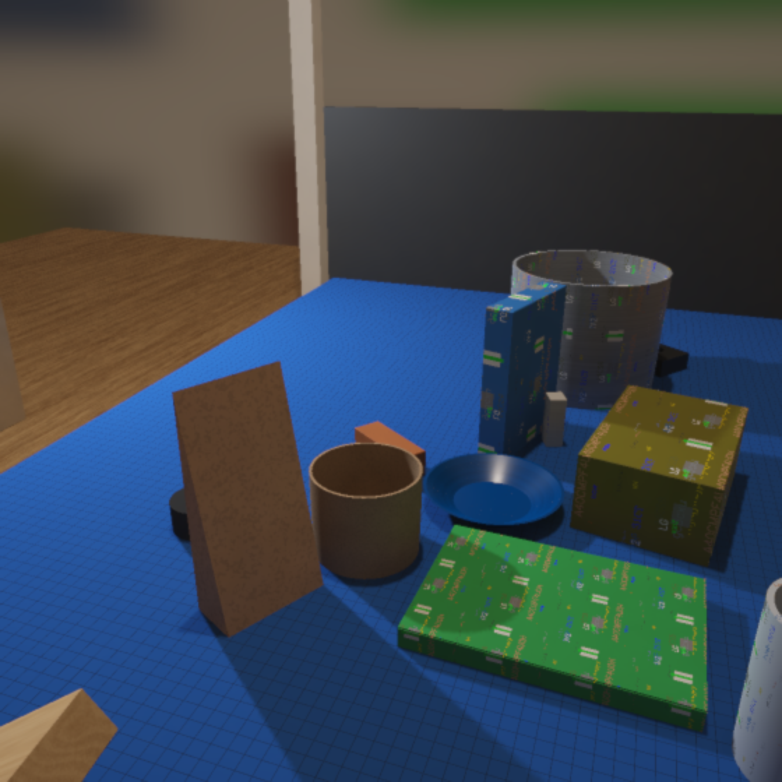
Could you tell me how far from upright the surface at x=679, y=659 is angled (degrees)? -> 90°
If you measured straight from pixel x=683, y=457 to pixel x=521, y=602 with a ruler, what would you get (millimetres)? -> 220 millimetres
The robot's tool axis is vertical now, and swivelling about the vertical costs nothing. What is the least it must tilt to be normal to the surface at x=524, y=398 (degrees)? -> 90°
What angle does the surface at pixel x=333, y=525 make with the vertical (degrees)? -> 1°
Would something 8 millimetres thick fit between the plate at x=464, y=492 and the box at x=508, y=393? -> Yes
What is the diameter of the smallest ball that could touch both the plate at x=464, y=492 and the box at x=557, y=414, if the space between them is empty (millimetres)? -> 80 millimetres
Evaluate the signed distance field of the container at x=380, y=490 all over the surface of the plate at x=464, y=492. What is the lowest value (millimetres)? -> 26 millimetres
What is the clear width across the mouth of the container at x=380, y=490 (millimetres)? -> 97 millimetres
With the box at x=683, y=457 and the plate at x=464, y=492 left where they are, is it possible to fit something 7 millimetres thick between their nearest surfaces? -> Yes
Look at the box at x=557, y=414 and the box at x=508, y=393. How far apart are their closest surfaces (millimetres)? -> 7 millimetres
